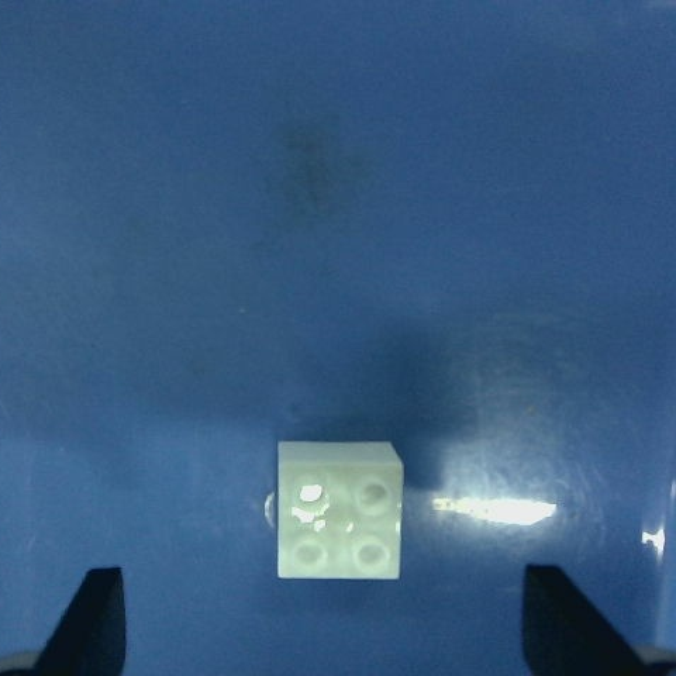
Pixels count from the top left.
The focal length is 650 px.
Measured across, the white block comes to 3 cm.
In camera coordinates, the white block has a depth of 18 cm.
